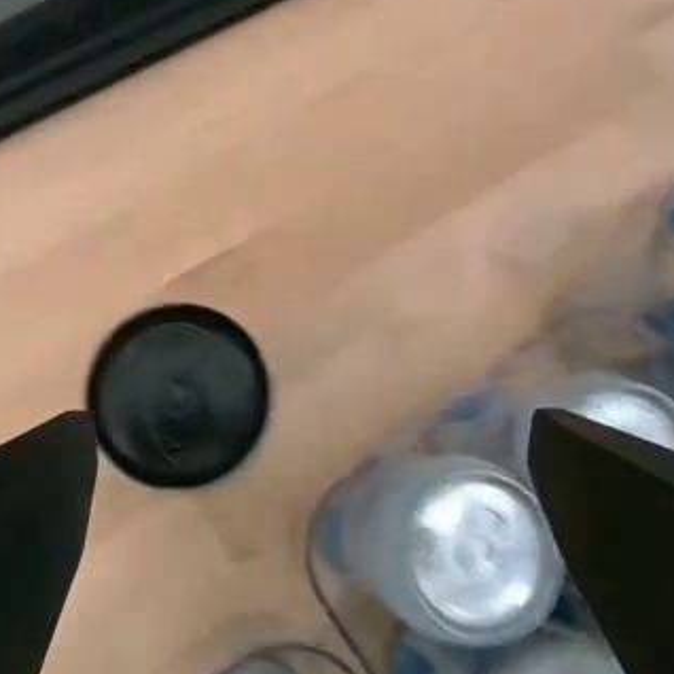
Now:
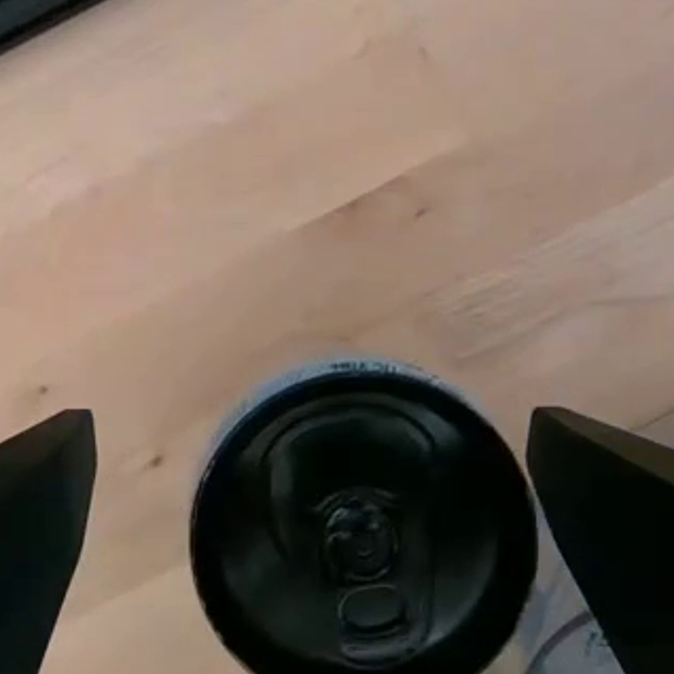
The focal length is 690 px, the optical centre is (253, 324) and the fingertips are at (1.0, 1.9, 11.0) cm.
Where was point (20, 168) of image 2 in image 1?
out of view
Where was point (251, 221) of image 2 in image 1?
[118, 289]
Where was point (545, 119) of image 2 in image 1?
[322, 207]
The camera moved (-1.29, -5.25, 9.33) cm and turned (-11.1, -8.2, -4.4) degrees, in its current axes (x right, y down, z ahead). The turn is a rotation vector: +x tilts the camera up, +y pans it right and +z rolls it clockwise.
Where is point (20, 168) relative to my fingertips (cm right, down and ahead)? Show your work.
In image 1: out of view, so can't triangulate
Depth by eye ≈ 27.2 cm
Right of the camera = (x − centre x) × depth ÷ focal length = (20 − 253) × 27.2 ÷ 690 = -9.2 cm
Down from the camera = (y − centre y) × depth ÷ focal length = (168 − 324) × 27.2 ÷ 690 = -6.1 cm
From the fingertips = (right, down, depth) − fingertips = (-9.2, -6.1, 27.2) − (1.0, 1.9, 11.0) = (-10.2, -8.0, 16.2) cm
Between the fingers? no
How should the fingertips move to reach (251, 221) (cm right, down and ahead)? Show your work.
In image 1: (118, 289)
Lens distortion: small
With the camera's turn undone = (118, 289) rotated by (11.1, 8.2, 4.4) degrees = (224, 147)
Parallax in y = 147 − 221 = -74 px
Pixels from centre = 147 − 324 = -177 px
Depth = (focal length × move down − pixels from centre × move ahead) ÷ parallax = (690 × (-5.25) − (-177) × 9.33) ÷ (-74) = (-3622.5 − (-1651.41)) ÷ (-74) = -1971.09 ÷ (-74) = 26.6 cm
Right of the camera = (x − centre x) × depth ÷ focal length = (251 − 253) × 26.6 ÷ 690 = -0.1 cm
Down from the camera = (y − centre y) × depth ÷ focal length = (221 − 324) × 26.6 ÷ 690 = -4.0 cm
From the fingertips = (right, down, depth) − fingertips = (-0.1, -4.0, 26.6) − (1.0, 1.9, 11.0) = (-1.1, -5.9, 15.6) cm
Between the fingers? no
